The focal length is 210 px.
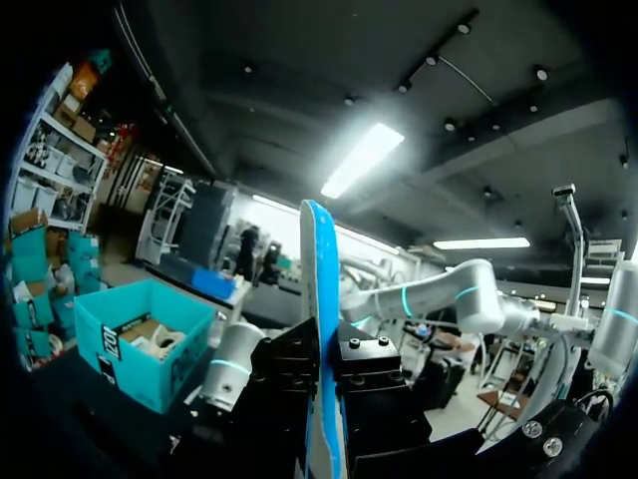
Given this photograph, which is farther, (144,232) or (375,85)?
(144,232)

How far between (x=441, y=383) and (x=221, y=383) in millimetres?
2154

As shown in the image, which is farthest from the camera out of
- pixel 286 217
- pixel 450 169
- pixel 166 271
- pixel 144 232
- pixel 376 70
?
pixel 286 217

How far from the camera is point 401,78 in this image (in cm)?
142.5

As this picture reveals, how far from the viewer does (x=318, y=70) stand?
163.1cm

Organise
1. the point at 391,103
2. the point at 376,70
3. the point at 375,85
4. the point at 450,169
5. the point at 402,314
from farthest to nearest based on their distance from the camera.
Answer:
the point at 450,169, the point at 391,103, the point at 375,85, the point at 376,70, the point at 402,314

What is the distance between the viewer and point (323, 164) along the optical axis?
3.389 m

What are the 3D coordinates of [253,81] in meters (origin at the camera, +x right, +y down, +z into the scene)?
(-0.897, -2.058, 1.933)

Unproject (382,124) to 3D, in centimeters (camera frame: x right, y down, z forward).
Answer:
(44.6, -95.1, 141.5)

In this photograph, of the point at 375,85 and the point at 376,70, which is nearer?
the point at 376,70

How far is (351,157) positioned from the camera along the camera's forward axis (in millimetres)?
1923

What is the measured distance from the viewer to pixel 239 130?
3.062m

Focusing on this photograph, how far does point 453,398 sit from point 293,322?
228.0 cm

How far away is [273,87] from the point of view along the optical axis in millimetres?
2005

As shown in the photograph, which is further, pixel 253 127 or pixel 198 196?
pixel 253 127

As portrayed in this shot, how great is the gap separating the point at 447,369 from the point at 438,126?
2.543 m

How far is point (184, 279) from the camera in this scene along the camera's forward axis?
1.238 m

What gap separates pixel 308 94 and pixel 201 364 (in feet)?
8.712

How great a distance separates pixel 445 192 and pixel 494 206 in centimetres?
97.1

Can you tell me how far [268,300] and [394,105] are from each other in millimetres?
2344

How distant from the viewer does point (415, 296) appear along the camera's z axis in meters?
0.520

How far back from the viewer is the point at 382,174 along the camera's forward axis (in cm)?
311.8

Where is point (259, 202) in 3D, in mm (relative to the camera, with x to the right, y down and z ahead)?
(-1492, -992, 4571)
